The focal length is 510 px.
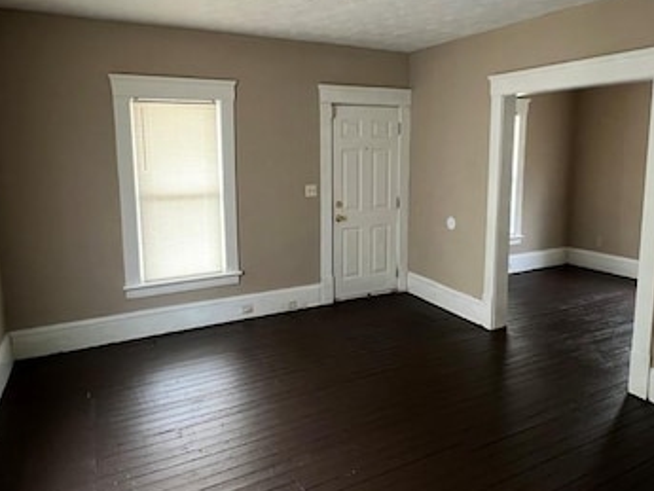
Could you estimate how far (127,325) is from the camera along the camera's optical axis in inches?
166

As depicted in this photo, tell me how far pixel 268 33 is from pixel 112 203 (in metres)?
1.86

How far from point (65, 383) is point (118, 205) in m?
1.34

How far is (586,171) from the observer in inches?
249

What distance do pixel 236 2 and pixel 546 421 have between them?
323 cm

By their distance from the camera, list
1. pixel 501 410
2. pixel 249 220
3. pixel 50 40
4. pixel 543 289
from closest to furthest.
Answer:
1. pixel 501 410
2. pixel 50 40
3. pixel 249 220
4. pixel 543 289

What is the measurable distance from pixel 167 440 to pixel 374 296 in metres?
2.80

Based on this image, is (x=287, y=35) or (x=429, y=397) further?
(x=287, y=35)

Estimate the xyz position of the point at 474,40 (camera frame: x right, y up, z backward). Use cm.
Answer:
(126, 173, -410)

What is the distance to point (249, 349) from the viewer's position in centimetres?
402

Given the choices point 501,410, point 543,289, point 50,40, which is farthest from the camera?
point 543,289

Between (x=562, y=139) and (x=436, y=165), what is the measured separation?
2652 millimetres

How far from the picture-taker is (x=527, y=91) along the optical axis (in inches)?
144

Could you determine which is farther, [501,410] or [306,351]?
[306,351]

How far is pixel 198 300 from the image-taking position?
4.48 meters

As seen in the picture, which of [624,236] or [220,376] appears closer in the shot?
[220,376]

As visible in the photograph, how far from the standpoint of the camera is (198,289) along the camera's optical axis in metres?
4.45

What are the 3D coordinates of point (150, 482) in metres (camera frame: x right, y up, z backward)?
(-0.84, -1.13, -2.55)

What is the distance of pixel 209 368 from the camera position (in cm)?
372

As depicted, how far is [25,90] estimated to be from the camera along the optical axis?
11.9 ft

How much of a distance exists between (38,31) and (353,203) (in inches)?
114

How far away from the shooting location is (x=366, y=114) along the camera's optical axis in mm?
4827

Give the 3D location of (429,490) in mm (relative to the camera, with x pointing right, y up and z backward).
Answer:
(490, -1142, -2428)
